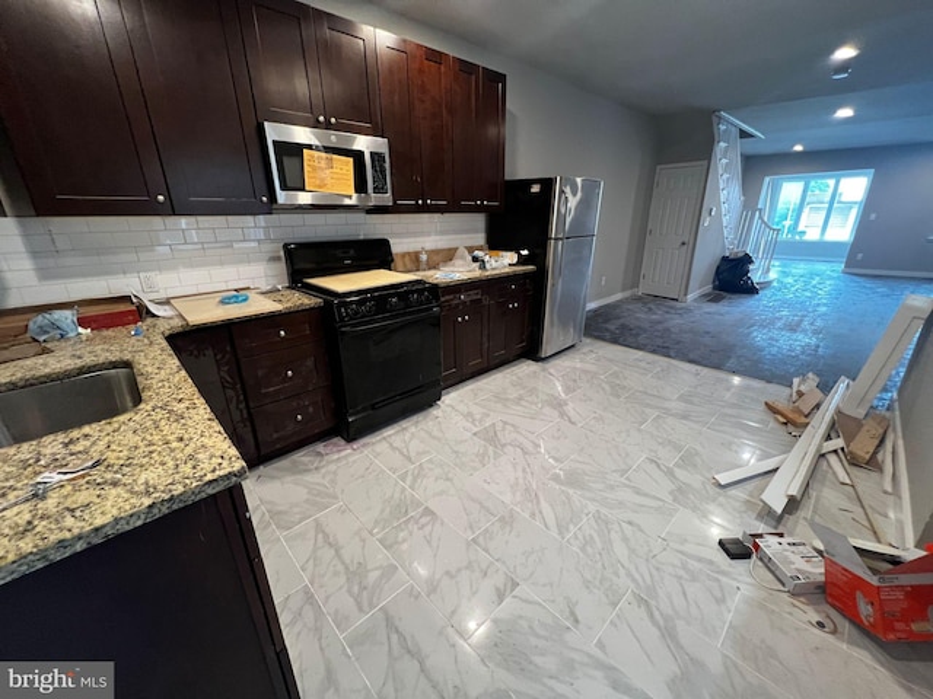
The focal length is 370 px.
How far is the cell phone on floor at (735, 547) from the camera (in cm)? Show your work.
Endpoints: (720, 548), (751, 548)
Real size ~ 13.8 cm
Apparent size = 751 - 720 = 31 px
Distance from the camera = focal length * real size / apparent size = 370 * 13.8 / 31 = 164.7 cm
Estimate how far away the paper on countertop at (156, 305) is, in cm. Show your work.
Endpoints: (130, 297), (176, 312)
Real size ~ 24.5 cm
Apparent size = sqrt((176 - 130)**2 + (312 - 297)**2) = 48 px
Distance from the camera = focal length * real size / apparent size = 370 * 24.5 / 48 = 188.9 cm
